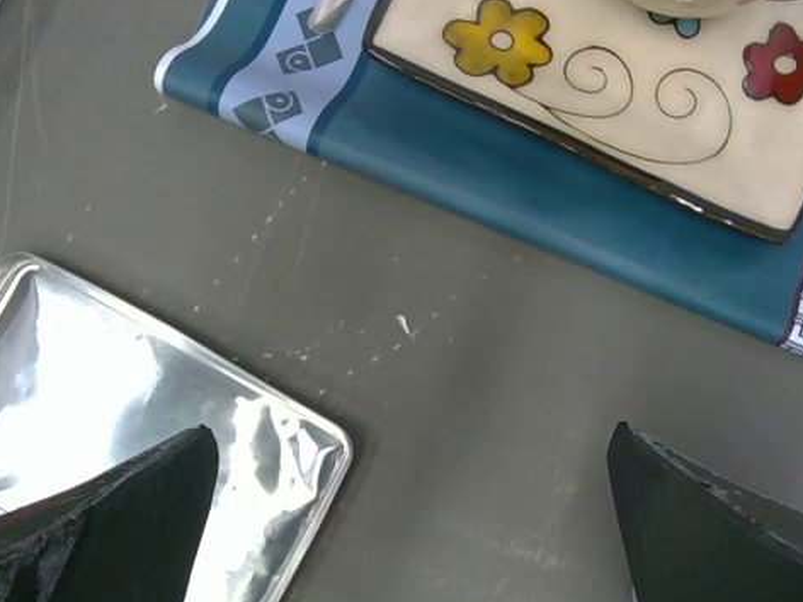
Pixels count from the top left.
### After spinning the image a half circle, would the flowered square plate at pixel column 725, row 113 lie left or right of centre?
left

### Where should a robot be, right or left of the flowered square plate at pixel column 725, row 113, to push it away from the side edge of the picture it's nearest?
right

